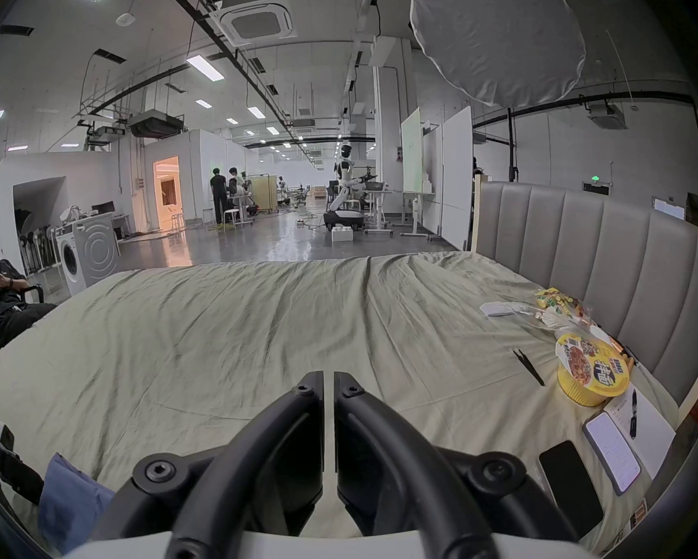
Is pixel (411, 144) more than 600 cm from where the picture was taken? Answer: no
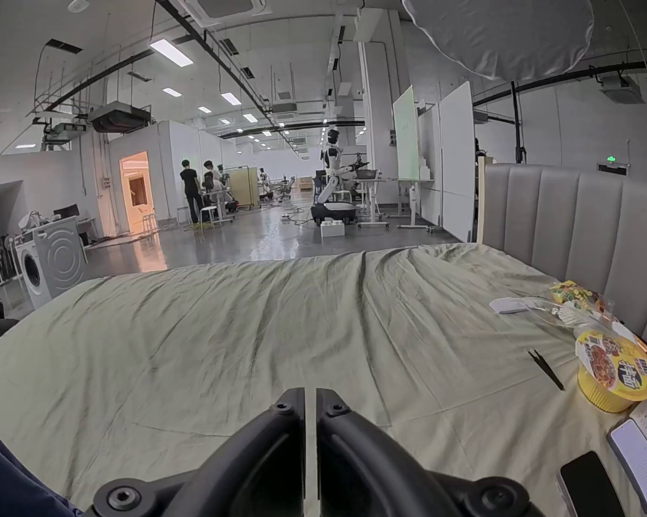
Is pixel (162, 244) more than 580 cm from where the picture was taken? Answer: no
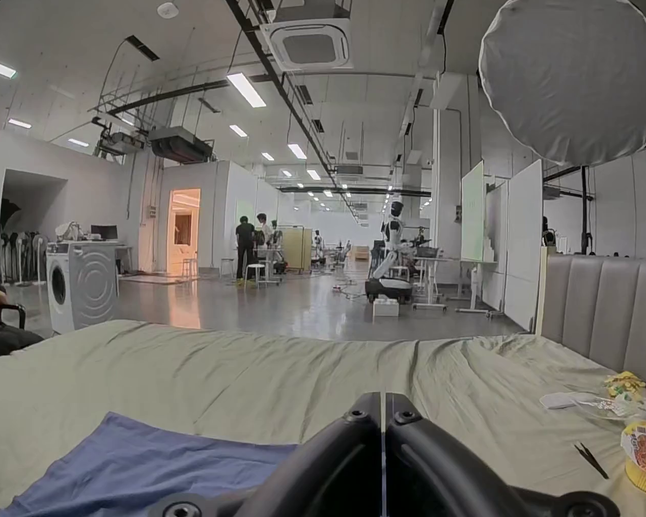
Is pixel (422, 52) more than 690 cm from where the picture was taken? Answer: no
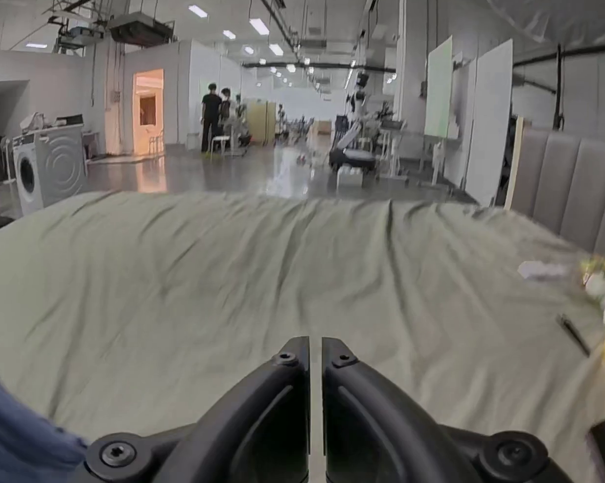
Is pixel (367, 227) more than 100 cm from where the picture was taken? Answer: no
